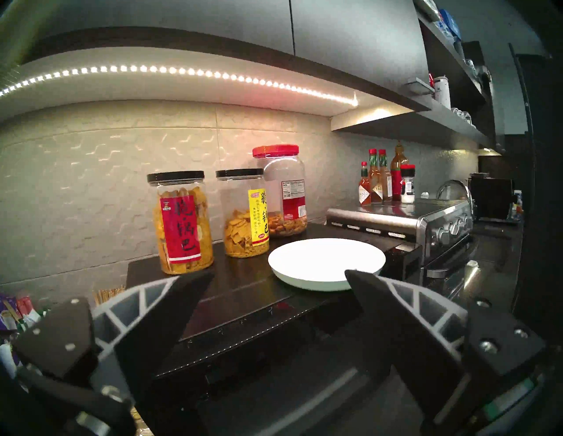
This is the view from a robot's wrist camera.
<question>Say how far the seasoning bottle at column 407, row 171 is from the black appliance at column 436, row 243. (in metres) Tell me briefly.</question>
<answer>About 0.251 metres.</answer>
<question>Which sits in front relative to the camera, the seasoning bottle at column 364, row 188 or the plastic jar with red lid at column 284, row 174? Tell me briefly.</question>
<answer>the plastic jar with red lid</answer>
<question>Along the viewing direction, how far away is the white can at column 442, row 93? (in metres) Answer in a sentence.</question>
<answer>The camera is 0.781 metres from the white can at column 442, row 93.</answer>
